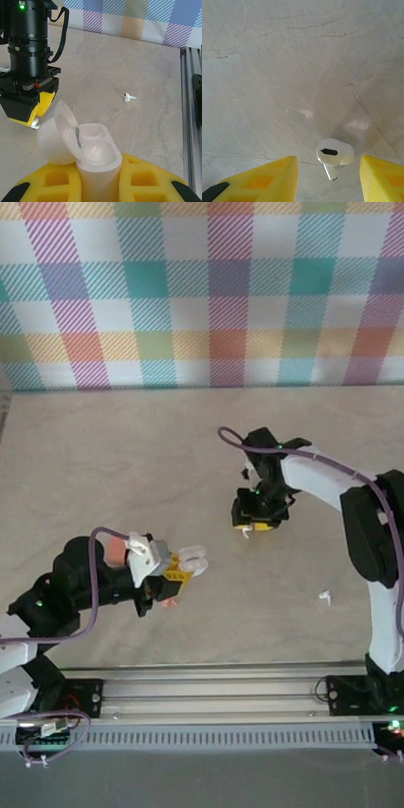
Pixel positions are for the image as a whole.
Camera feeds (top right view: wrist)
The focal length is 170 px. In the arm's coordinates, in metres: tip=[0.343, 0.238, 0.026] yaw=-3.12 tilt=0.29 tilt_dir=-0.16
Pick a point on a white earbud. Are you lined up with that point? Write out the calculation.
White earbud: at (334, 153)
Spot straight below the gripper: (328, 163)
Gap right in the picture ≈ 0.003 m
Gap up in the picture ≈ 0.007 m
Picture right, in the arm's axes = (cos(yaw), sin(yaw)) = (cos(-3.12), sin(-3.12)) = (-1.000, -0.022)
Picture up, in the arm's axes = (-sin(yaw), cos(yaw)) = (0.022, -1.000)
Move = gap right * picture right + gap up * picture up = 0.003 * (-1.000, -0.022) + 0.007 * (0.022, -1.000) = (-0.003, -0.007) m
Target = tip + move = (0.343, 0.238) + (-0.003, -0.007) = (0.340, 0.231) m
Length of the move = sqrt((-0.003)^2 + (-0.007)^2) = 0.008 m
Lined up (within 0.02 m)? 0.008 < 0.02, so yes
